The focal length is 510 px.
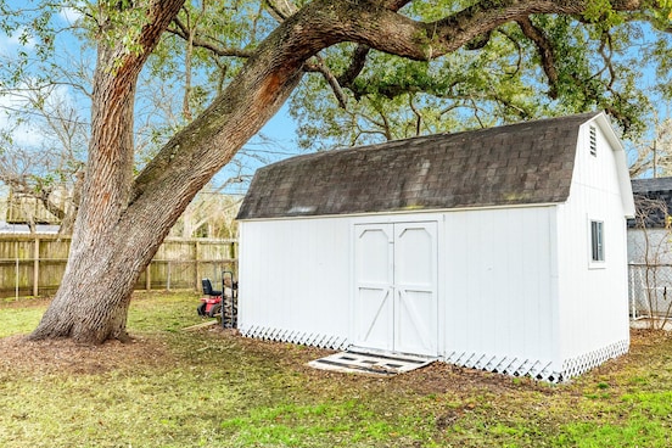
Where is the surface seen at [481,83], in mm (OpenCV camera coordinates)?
(3451, -3335, 11886)

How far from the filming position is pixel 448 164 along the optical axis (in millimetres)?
7487

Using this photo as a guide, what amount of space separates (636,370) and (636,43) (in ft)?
25.8

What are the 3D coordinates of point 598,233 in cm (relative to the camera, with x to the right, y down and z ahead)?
(385, 13, 738)

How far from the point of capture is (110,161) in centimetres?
763

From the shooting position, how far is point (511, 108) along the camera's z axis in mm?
12694

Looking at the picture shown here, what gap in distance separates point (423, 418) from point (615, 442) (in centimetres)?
166

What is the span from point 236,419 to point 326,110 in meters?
11.3

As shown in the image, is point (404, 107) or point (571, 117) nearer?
point (571, 117)

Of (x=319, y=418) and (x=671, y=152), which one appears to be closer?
(x=319, y=418)

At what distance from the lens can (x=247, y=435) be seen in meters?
4.45

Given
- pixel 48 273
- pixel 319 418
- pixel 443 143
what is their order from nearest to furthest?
1. pixel 319 418
2. pixel 443 143
3. pixel 48 273

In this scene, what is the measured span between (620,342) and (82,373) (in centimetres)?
768

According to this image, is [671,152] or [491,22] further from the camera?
[671,152]

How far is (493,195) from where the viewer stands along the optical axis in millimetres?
6716

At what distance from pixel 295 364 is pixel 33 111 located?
37.2 feet

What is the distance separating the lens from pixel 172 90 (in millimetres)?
18146

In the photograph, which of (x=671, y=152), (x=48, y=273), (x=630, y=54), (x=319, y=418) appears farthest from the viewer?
(x=671, y=152)

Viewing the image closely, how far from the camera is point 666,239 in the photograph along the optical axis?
11536 mm

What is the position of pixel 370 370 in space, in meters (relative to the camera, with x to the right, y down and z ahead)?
(0.46, 1.95, 6.81)

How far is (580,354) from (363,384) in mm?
2888

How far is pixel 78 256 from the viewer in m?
7.58

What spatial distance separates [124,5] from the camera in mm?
5485
